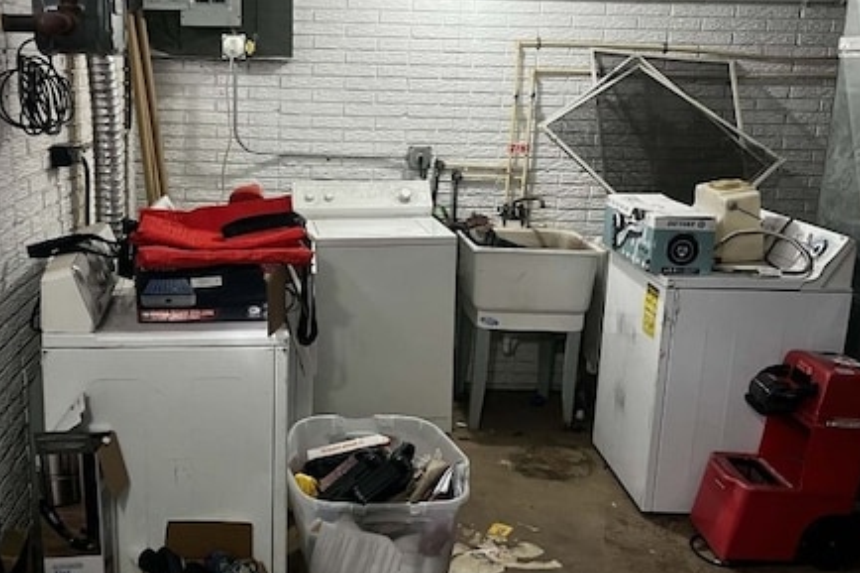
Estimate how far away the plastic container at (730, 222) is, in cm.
318.0
